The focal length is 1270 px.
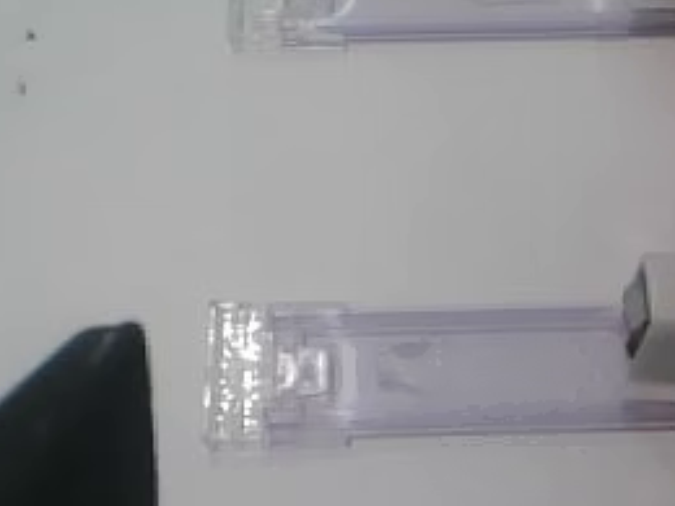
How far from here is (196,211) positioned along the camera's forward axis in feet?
1.199

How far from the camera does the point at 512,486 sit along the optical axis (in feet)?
1.062

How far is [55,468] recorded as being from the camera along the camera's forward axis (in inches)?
3.77

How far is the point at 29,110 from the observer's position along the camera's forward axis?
0.385 metres

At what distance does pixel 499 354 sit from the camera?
33.9 centimetres

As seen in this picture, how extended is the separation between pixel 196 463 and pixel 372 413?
4.5cm

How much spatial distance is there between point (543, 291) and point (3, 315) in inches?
5.71

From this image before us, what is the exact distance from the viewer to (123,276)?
35.7 centimetres

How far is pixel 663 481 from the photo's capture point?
32.2cm

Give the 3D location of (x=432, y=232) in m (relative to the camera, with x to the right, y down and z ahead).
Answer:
(0.027, -0.006, 0.358)

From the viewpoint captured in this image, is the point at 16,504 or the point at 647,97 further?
the point at 647,97

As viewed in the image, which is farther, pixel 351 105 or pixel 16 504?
pixel 351 105

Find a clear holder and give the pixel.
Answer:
(421, 374)

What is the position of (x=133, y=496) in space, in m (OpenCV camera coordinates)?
(-0.018, 0.021, 0.117)

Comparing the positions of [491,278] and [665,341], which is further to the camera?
[491,278]

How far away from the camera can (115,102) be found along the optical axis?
1.264 feet

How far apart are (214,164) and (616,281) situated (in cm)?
12.0

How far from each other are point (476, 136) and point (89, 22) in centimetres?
12.8
